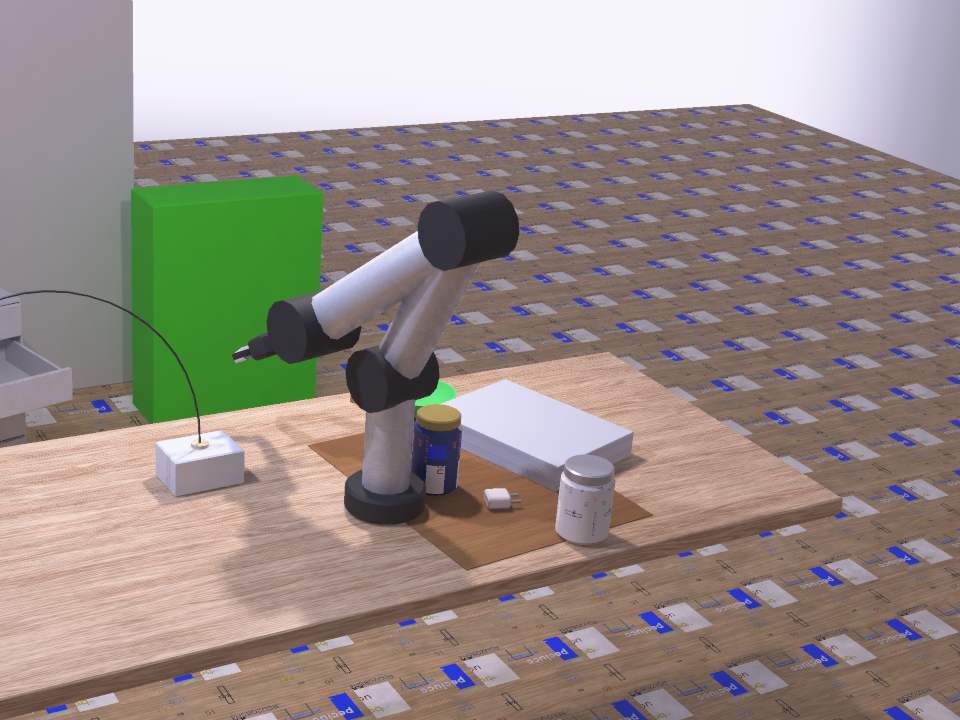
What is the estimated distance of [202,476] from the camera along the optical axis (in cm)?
207.0

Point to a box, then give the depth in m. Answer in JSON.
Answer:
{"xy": [534, 432], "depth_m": 2.243}

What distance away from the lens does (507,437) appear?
222.0cm

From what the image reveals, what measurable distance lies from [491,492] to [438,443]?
0.333ft

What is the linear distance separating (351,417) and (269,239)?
1668 mm

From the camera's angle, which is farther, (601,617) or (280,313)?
(601,617)

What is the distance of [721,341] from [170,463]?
3060mm

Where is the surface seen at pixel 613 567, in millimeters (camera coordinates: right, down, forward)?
(177, 275, 2025)

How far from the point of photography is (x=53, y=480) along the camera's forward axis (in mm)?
2077

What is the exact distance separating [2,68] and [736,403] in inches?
86.34

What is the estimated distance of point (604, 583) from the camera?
3409mm

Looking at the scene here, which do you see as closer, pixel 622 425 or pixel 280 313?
pixel 280 313

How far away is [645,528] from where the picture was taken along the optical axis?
2084 mm

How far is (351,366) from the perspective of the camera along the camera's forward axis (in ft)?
6.529

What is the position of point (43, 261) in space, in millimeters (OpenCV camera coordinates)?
(-1131, -255, 3955)

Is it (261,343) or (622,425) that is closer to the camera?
(261,343)

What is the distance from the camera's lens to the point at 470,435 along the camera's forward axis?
7.364 feet

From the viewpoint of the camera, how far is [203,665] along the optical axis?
173.8cm
